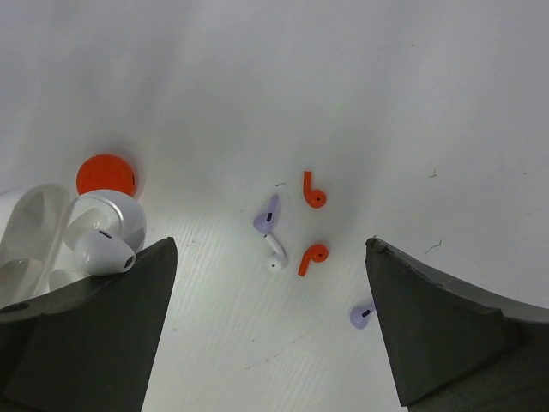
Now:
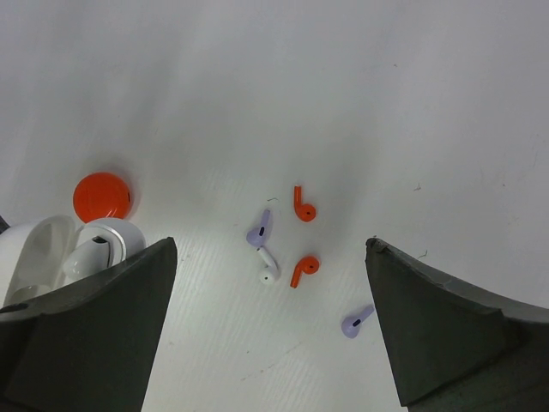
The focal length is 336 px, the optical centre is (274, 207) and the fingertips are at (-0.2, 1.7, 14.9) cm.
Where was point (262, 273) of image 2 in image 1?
[269, 260]
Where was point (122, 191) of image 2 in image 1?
[126, 174]
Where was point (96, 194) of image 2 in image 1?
[100, 176]
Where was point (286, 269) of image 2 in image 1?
[293, 256]
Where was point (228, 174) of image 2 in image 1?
[235, 158]
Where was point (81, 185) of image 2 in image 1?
[85, 167]
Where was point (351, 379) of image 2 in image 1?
[358, 371]
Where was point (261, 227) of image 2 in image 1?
[268, 212]
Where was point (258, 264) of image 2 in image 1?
[265, 251]
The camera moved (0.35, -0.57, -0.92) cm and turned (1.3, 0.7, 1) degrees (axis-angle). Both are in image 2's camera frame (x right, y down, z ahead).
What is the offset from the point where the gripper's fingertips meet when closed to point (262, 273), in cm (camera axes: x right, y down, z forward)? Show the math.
In image 1: (269, 260)
Lens distortion: small
Corrected for the turn = (269, 260) rotated by (-1.3, -0.7, -1) degrees = (266, 268)
Disparity in y = 268 − 273 = -5 px, too small to triangulate
Depth by eye ≈ 29.3 cm
Right of the camera = (x − centre x) × depth ÷ focal length = (262 − 274) × 29.3 ÷ 336 = -1.0 cm
Down from the camera = (y − centre y) × depth ÷ focal length = (273 − 207) × 29.3 ÷ 336 = 5.8 cm
Offset = (right, down, depth) − fingertips = (-1.0, 5.8, 29.3) − (-0.2, 1.7, 14.9) = (-0.8, 4.1, 14.4) cm
Would the fingertips close on that exact spot? no
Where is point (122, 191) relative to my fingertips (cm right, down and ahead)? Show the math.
In image 1: (126, 174)
Lens distortion: small
Corrected for the turn = (126, 174) rotated by (-1.3, -0.7, -1) degrees = (121, 184)
Disparity in y = 184 − 191 = -7 px, too small to triangulate
Depth by eye ≈ 29.0 cm
Right of the camera = (x − centre x) × depth ÷ focal length = (122 − 274) × 29.0 ÷ 336 = -13.1 cm
Down from the camera = (y − centre y) × depth ÷ focal length = (191 − 207) × 29.0 ÷ 336 = -1.4 cm
Offset = (right, down, depth) − fingertips = (-13.1, -1.4, 29.0) − (-0.2, 1.7, 14.9) = (-12.9, -3.1, 14.1) cm
Would the fingertips close on that exact spot? no
